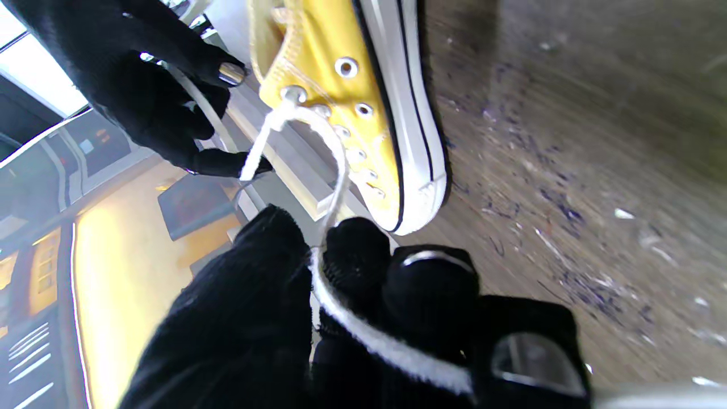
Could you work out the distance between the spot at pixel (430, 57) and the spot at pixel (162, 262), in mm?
579 millimeters

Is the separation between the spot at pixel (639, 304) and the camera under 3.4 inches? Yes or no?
no

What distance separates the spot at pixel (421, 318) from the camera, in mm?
67 millimeters

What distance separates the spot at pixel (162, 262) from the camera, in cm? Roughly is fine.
56 centimeters

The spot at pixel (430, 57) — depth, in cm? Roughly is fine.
15 centimeters

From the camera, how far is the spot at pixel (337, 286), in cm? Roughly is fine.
9 centimeters

